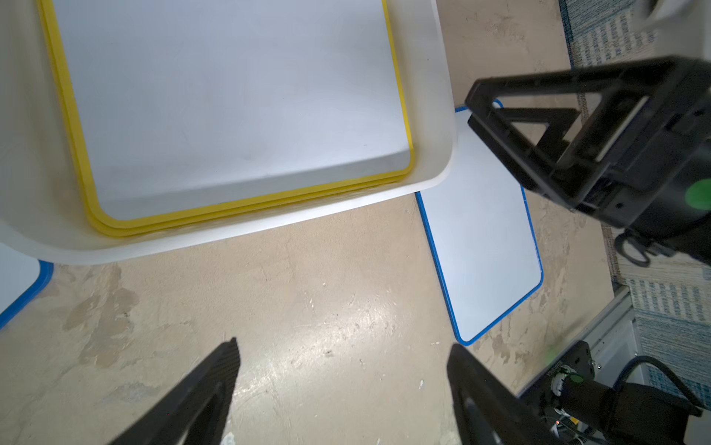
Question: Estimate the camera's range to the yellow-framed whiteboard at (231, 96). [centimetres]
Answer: 23 cm.

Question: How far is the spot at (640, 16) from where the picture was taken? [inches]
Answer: It's 18 in away.

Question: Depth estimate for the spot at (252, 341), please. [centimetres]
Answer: Approximately 24 cm.

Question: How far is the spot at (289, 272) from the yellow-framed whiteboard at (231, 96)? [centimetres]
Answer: Around 17 cm, point to point.

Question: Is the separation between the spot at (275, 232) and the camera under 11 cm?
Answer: No

